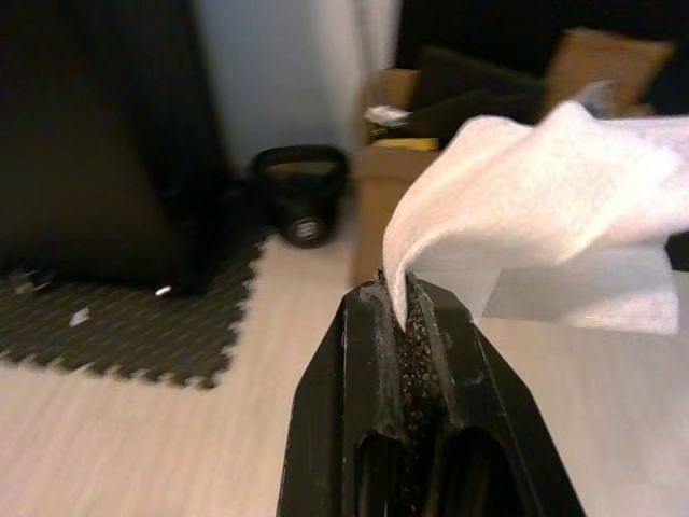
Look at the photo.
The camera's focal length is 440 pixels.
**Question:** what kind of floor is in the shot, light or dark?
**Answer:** light, wood-look floor

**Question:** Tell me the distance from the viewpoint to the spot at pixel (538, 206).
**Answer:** 8.4 cm

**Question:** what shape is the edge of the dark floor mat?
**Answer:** jagged, like puzzle-piece teeth

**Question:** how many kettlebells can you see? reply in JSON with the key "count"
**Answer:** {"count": 1}

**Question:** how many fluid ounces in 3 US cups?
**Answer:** 24 fl oz

